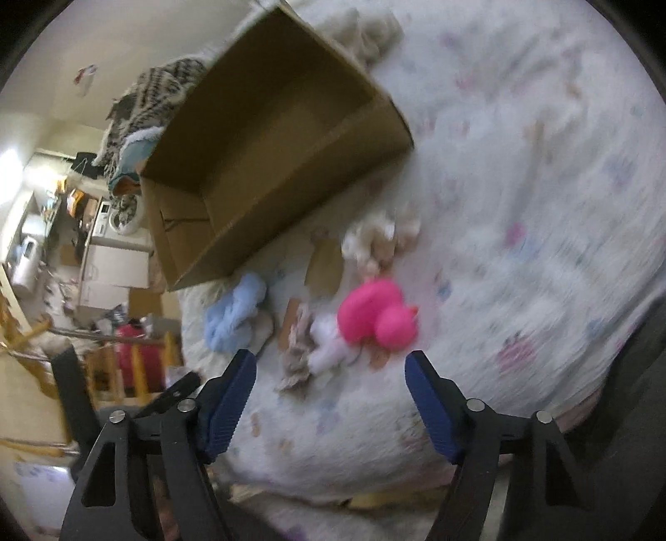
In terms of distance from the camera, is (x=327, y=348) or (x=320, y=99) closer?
(x=327, y=348)

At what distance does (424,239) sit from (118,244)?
3.058 m

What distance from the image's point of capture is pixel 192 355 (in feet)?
1.154

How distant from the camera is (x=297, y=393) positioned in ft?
0.698

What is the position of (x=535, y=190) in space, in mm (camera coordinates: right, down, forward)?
(131, -63, 116)

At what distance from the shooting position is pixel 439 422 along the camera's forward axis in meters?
0.072

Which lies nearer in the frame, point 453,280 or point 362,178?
point 453,280

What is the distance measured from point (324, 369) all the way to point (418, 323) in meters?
0.069

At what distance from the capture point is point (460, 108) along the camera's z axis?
16.6 centimetres

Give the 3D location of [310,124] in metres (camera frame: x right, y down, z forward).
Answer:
(-0.022, -0.179, 0.238)

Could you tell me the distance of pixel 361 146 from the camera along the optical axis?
15.8 centimetres

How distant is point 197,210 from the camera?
323 mm

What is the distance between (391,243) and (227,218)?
24.7 cm

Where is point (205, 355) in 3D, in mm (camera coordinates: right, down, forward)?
(-186, 99, 338)

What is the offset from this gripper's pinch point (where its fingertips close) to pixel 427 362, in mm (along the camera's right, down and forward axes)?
(39, -6, -31)

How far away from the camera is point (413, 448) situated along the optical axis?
0.132 metres

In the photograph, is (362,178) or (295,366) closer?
(295,366)

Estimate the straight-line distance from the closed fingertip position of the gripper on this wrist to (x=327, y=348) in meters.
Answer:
0.044

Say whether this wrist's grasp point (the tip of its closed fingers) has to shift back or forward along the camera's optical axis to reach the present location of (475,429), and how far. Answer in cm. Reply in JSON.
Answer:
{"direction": "back", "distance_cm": 6.8}

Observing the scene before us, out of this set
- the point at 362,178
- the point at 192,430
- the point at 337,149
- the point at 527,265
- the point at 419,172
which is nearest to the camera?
the point at 192,430

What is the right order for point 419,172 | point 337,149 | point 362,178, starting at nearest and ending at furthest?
point 337,149 < point 419,172 < point 362,178

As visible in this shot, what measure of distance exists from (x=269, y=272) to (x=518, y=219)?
0.234 m

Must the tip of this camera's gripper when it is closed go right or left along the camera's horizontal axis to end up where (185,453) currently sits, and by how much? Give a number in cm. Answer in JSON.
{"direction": "left", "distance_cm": 4.3}

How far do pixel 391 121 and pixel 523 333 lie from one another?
0.152 meters

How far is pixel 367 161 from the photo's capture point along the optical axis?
187mm

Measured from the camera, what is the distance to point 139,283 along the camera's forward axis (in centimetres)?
212.0

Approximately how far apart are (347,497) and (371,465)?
0.215 ft
